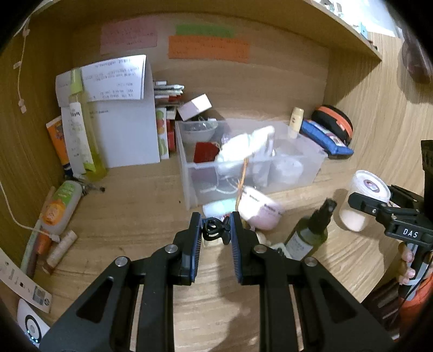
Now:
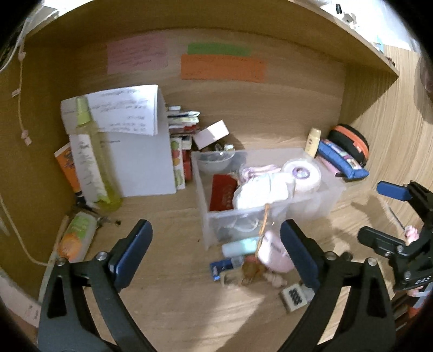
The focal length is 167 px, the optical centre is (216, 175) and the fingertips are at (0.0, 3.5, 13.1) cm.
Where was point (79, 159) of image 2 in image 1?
[69, 129]
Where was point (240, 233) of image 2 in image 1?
[221, 195]
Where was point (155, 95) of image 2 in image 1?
[144, 64]
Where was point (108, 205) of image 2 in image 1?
[94, 175]
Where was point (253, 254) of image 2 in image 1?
[234, 210]
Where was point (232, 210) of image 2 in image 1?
[211, 162]
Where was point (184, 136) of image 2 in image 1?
[169, 107]
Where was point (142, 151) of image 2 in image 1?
[128, 120]
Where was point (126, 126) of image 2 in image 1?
[115, 93]
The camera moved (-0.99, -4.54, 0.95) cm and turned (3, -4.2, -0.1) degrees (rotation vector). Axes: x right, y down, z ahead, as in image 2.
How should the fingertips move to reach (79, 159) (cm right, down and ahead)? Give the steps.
In image 1: (69, 129)
Lens distortion: too large to triangulate
Estimated depth ≈ 22.3 cm
Right of the camera ≈ -24.3 cm
Down from the camera ≈ -2.7 cm
From the fingertips = (right, down, depth) - fingertips = (-24.3, -2.7, 22.3) - (0.0, 3.5, 13.1) = (-24.3, -6.2, 9.2) cm
If I closed now, would that point be between the fingertips? no
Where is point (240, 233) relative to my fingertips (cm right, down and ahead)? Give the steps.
In image 1: (221, 195)
Lens distortion: too large to triangulate
Estimated depth ≈ 22.5 cm
Right of the camera ≈ 3.4 cm
Down from the camera ≈ 8.3 cm
From the fingertips = (right, down, depth) - fingertips = (3.4, 8.3, 22.5) - (0.0, 3.5, 13.1) = (3.4, 4.8, 9.4) cm
If I closed now, would that point be between the fingertips? no
